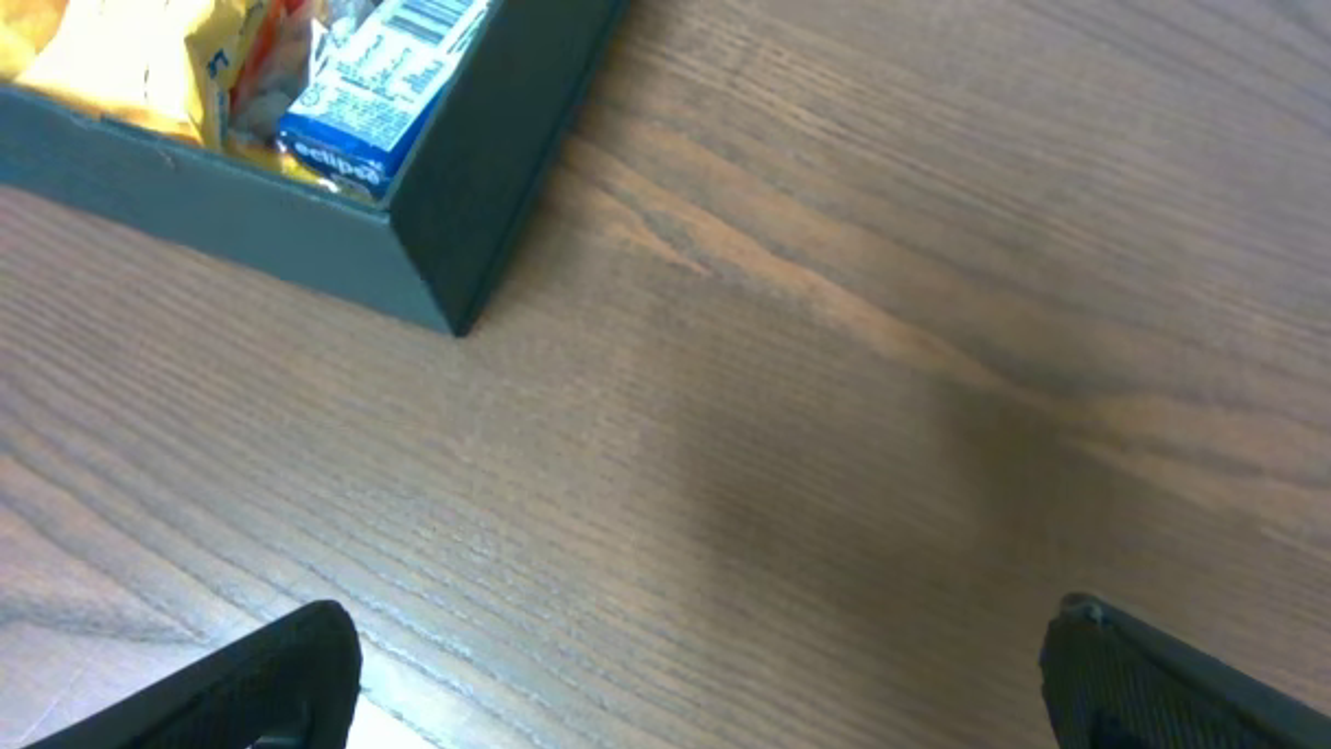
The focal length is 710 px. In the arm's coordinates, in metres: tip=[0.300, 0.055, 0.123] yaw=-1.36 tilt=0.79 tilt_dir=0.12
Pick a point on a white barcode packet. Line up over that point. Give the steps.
White barcode packet: at (353, 121)
Going straight down, the gripper lands at: (655, 654)
Offset right in the picture ~ -0.088 m
Offset up in the picture ~ 0.134 m
Picture right, in the arm's axes = (cos(yaw), sin(yaw)) = (cos(-1.36), sin(-1.36)) = (0.209, -0.978)
Picture up, in the arm's axes = (-sin(yaw), cos(yaw)) = (0.978, 0.209)
Move = offset right * picture right + offset up * picture up = -0.088 * (0.209, -0.978) + 0.134 * (0.978, 0.209) = (0.113, 0.114) m
Target = tip + move = (0.300, 0.055) + (0.113, 0.114) = (0.413, 0.169) m
Distance to move = sqrt(0.113**2 + 0.114**2) = 0.161 m
Already lined up (within 0.02 m)? 0.161 >= 0.02, so no
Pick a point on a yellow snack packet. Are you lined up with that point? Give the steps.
Yellow snack packet: at (139, 62)
Going straight down, the gripper lands at: (655, 654)
Offset right in the picture ~ -0.142 m
Offset up in the picture ~ 0.143 m
Picture right, in the arm's axes = (cos(yaw), sin(yaw)) = (cos(-1.36), sin(-1.36)) = (0.209, -0.978)
Picture up, in the arm's axes = (-sin(yaw), cos(yaw)) = (0.978, 0.209)
Move = offset right * picture right + offset up * picture up = -0.142 * (0.209, -0.978) + 0.143 * (0.978, 0.209) = (0.110, 0.169) m
Target = tip + move = (0.300, 0.055) + (0.110, 0.169) = (0.410, 0.224) m
Distance to move = sqrt(0.110**2 + 0.169**2) = 0.202 m
Lined up (within 0.02 m)? 0.202 >= 0.02, so no
